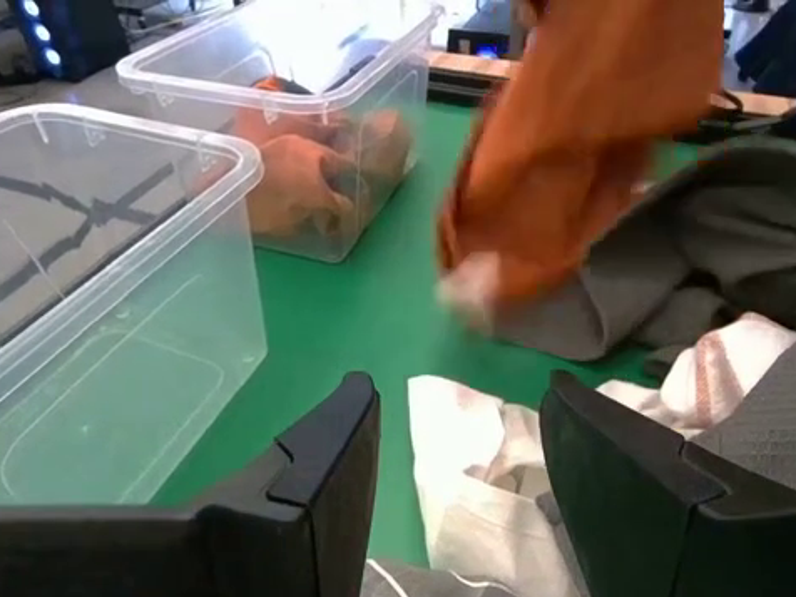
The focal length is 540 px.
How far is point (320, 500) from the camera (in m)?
0.061
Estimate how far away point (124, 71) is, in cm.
39.0
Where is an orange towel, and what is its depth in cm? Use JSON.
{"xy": [587, 151], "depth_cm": 32.4}
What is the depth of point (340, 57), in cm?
58.0
